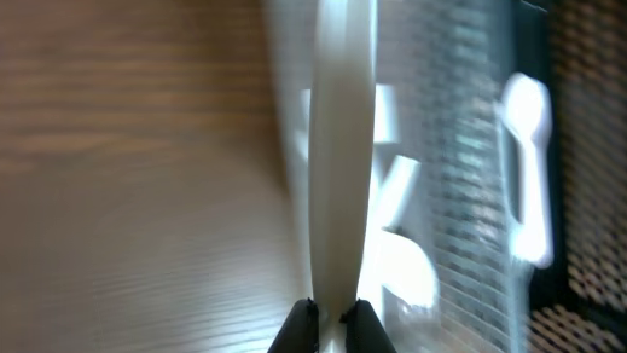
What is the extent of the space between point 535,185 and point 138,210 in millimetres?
314

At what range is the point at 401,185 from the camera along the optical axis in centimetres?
31.1

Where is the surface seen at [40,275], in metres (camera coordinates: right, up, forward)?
(-0.182, -0.066, 0.265)

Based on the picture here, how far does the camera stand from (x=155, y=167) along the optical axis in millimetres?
277

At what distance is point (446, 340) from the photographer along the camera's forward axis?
0.32 meters

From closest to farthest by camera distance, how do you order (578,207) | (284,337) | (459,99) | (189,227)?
(284,337) < (459,99) < (189,227) < (578,207)

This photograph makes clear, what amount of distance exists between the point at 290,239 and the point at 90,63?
18.3 centimetres

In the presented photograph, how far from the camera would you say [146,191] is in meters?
0.28

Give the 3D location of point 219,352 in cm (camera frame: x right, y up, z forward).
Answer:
(-7.0, -13.0, 29.0)

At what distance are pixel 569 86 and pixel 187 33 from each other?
11.74 inches

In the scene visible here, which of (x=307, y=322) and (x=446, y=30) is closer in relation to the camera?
(x=307, y=322)

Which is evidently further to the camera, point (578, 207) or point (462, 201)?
point (578, 207)

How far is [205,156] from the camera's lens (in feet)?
0.93

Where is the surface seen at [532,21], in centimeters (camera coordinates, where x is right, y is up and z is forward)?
(18.3, 13.0, 32.1)

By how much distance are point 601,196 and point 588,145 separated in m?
0.04

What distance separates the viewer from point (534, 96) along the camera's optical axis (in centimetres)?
32.0

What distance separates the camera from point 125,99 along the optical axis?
272mm

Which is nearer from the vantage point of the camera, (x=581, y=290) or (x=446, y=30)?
(x=446, y=30)

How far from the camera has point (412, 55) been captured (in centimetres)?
30.5

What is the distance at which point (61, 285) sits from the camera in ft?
0.88

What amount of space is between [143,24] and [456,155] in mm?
234

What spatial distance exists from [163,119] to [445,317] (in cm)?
26.3

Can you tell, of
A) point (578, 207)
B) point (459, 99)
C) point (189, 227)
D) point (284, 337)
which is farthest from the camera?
point (578, 207)
